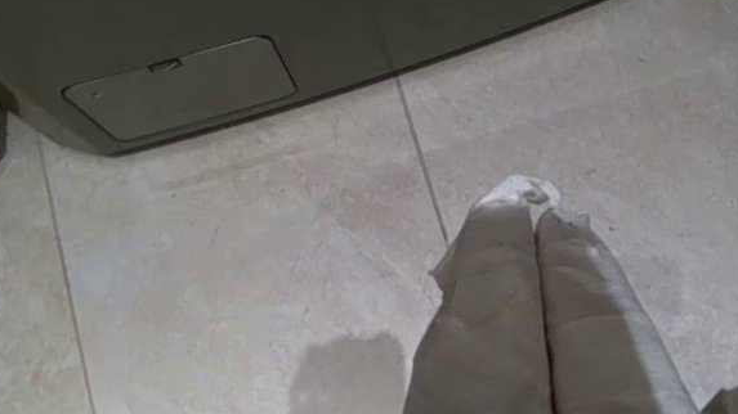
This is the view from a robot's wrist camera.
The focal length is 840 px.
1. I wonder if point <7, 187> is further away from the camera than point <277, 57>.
yep
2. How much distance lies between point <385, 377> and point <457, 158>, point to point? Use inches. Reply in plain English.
I'd say 8.2in.
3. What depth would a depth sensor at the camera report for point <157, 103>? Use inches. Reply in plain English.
It's about 27.7in away.
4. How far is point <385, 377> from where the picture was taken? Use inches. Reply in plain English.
About 28.4in from the camera.
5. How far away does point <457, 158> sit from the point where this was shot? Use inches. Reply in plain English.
Close to 30.2in.
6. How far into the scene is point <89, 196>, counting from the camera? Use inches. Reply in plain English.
That's 31.2in.
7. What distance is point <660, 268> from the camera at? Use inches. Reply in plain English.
About 28.2in from the camera.
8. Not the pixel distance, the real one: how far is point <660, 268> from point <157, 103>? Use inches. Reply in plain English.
I get 17.6in.
